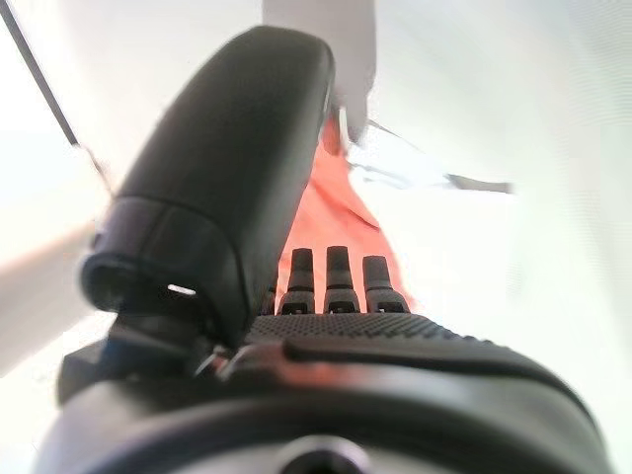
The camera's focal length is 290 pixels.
What's the camera's distance to the spot at x=340, y=178? Use inches.
The spot at x=340, y=178 sits about 11.9 inches away.

Need depth of the red cloth at x=341, y=222 from the camera. Use inches.
It's 12.4 inches away.

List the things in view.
Black robotic hand, orange-red cloth, pale surface, blurry grey object, thin dark strip

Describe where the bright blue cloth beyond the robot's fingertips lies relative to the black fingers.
It's orange-red, not blue, and lies behind the fingers.

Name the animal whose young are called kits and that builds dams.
Beaver

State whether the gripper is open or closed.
The hand looks open, with its thumb apart from the other fingers.

